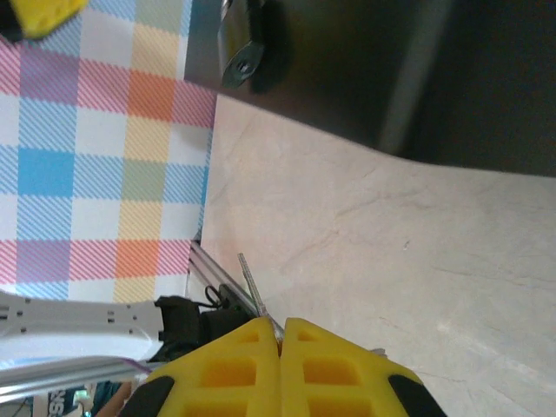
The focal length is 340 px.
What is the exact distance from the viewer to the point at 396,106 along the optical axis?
88 mm

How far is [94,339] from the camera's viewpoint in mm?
394

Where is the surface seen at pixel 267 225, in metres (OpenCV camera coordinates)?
(-0.010, 0.023, 0.498)

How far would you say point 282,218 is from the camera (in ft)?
1.518

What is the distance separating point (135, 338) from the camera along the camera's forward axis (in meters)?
0.419

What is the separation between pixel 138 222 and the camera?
740mm

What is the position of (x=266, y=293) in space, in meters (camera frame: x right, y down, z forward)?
(-0.011, 0.121, 0.493)

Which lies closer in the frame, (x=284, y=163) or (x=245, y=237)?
(x=284, y=163)

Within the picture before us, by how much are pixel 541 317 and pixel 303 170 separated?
27.7 centimetres

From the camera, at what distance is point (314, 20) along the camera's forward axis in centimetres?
11.4

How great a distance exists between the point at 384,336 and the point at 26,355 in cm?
36.9

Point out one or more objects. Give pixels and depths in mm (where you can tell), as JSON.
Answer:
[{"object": "dark box", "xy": [391, 70], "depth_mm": 87}, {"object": "padlock", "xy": [239, 54], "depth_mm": 139}, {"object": "key", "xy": [253, 285]}]

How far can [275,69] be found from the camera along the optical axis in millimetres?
138

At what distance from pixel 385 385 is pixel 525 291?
0.206 meters

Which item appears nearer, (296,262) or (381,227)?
(381,227)

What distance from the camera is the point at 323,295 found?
382 millimetres

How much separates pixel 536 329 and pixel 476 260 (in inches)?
2.07

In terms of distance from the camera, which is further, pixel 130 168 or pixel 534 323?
pixel 130 168
